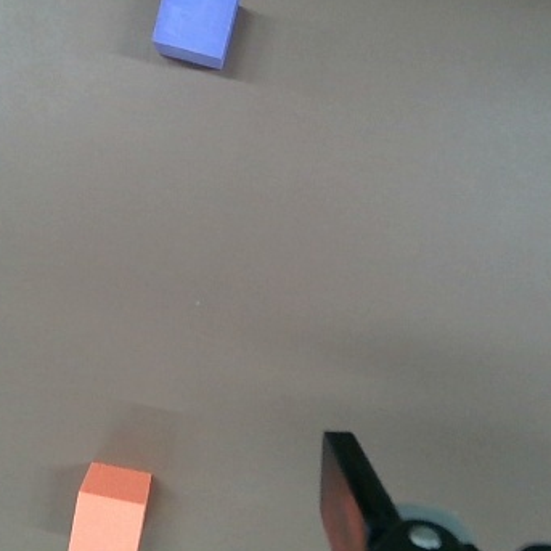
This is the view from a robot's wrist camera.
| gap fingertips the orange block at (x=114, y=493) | 44.0 cm |
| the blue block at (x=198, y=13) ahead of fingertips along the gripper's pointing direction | 35.9 cm |
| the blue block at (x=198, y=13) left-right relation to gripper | right |
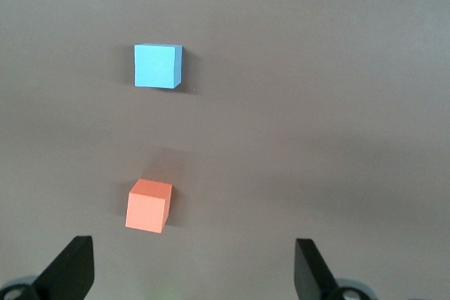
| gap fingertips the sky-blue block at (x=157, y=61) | 36.6 cm |
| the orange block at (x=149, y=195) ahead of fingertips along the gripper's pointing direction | 38.5 cm |
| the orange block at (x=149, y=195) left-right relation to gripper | left |
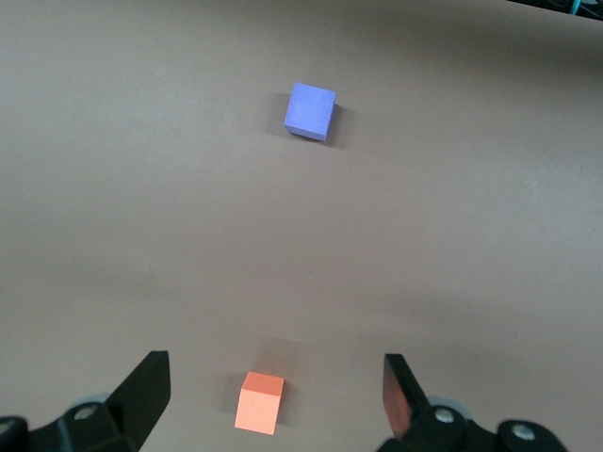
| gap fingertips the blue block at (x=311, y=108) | 40.3 cm |
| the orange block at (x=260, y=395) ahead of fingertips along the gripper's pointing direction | 35.9 cm |
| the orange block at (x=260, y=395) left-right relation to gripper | left |
